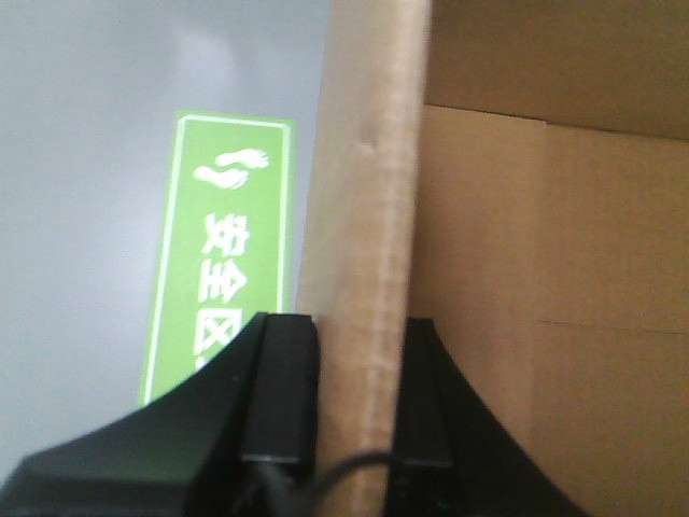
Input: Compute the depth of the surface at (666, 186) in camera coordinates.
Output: 0.354 meters
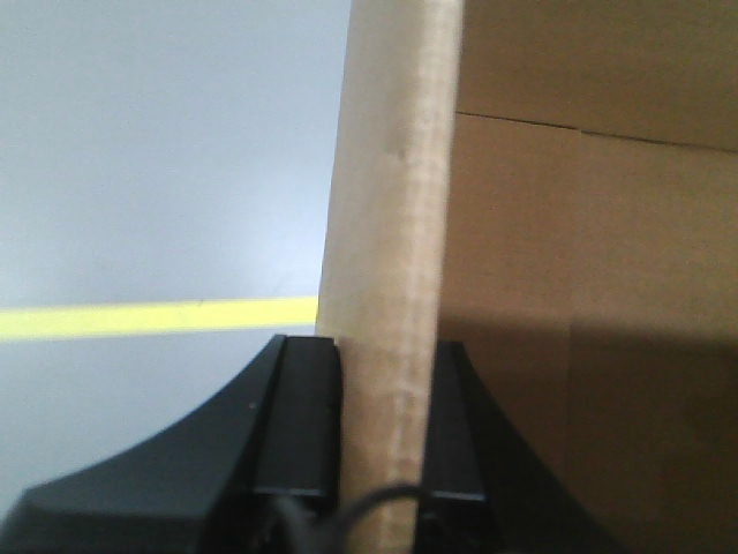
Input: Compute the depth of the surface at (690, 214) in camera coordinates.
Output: 0.344 meters
